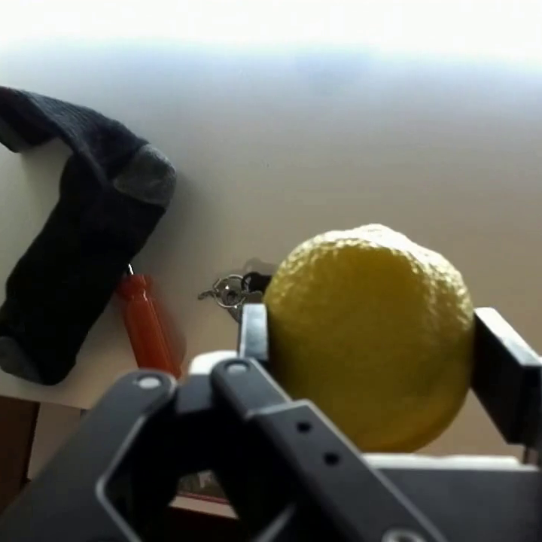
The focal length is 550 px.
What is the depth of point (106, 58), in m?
0.482
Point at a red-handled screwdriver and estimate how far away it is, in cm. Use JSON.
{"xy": [143, 313], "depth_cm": 41.4}
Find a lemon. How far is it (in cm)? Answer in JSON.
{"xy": [367, 302], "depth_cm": 14.6}
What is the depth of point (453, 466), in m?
0.096
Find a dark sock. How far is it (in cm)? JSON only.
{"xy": [117, 185], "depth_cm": 42.2}
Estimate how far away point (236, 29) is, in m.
0.468
